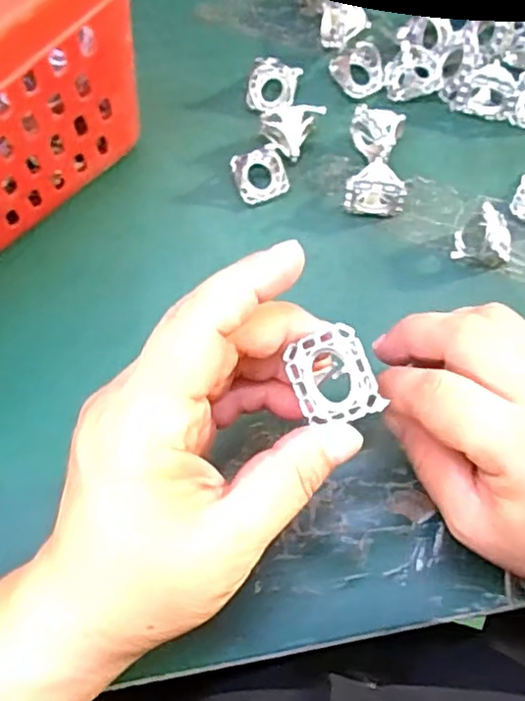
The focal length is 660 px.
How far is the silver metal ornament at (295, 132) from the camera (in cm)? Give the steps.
Edges: (261, 114), (325, 113)
Real size ≈ 3.4 cm
Size in pixels = √((325 - 261)² + (114 - 113)²) = 64 px
Depth = focal length × real size / size in pixels = 660 × 3.4 / 64 = 35.1 cm
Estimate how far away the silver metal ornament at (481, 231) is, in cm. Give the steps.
Edges: (484, 200), (484, 267)
Real size ≈ 3.3 cm
Size in pixels = 267 - 200 = 67 px
Depth = focal length × real size / size in pixels = 660 × 3.3 / 67 = 32.5 cm
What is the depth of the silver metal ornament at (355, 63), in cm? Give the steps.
Edges: (333, 79), (380, 53)
Real size ≈ 3.0 cm
Size in pixels = √((380 - 333)² + (79 - 53)²) = 54 px
Depth = focal length × real size / size in pixels = 660 × 3.0 / 54 = 36.7 cm
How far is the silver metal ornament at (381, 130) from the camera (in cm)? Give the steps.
Edges: (381, 109), (367, 163)
Real size ≈ 2.9 cm
Size in pixels = √((381 - 367)² + (163 - 109)²) = 56 px
Depth = focal length × real size / size in pixels = 660 × 2.9 / 56 = 34.2 cm
